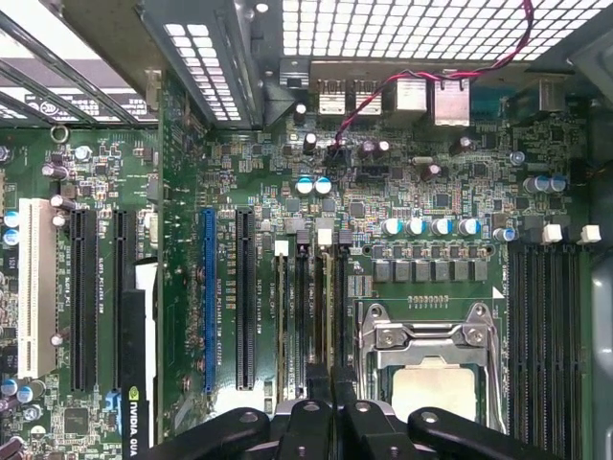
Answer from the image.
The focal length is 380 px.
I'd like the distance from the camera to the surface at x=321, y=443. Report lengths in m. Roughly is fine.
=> 0.08
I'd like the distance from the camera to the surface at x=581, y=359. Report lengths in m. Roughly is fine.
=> 0.20
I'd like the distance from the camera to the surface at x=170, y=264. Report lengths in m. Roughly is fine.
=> 0.13
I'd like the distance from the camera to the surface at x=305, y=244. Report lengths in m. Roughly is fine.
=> 0.18
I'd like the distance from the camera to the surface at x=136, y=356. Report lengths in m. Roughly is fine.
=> 0.13
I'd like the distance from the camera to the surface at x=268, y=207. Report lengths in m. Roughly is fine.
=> 0.20
